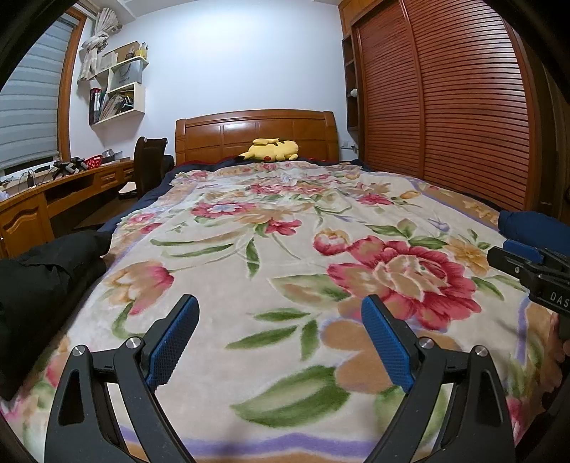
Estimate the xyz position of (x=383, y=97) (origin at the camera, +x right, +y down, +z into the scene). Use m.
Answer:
(0.715, -0.964, 1.147)

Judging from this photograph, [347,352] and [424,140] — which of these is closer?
[347,352]

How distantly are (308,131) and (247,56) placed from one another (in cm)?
94.8

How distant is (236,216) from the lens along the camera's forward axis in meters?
0.598

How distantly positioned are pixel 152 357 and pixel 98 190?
62.54 inches

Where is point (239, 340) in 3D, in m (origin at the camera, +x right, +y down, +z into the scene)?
(-0.041, 0.107, 0.212)

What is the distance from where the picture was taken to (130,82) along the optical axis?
1187 millimetres

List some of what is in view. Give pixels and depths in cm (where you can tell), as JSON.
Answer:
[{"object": "black garment", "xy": [46, 270]}, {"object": "wooden headboard", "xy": [257, 131], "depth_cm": 167.5}, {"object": "dark blue garment", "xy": [531, 224]}, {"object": "yellow plush toy", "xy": [271, 149], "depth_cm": 155.8}, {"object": "slatted wooden wardrobe", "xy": [445, 107], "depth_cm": 67.0}, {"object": "floral blanket", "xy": [285, 231], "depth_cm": 49.1}]

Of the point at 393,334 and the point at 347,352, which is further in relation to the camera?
the point at 347,352

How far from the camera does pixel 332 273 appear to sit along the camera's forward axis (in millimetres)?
328

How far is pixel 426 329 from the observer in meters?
0.190

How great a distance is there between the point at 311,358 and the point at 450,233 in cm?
48.9

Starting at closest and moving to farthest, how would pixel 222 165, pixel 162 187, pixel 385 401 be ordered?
pixel 385 401, pixel 162 187, pixel 222 165

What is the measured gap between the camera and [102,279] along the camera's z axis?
1.006 ft

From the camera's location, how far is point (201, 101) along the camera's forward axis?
1.567 m

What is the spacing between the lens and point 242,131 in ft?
5.444

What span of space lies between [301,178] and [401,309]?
0.990m

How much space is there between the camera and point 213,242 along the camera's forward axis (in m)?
0.448
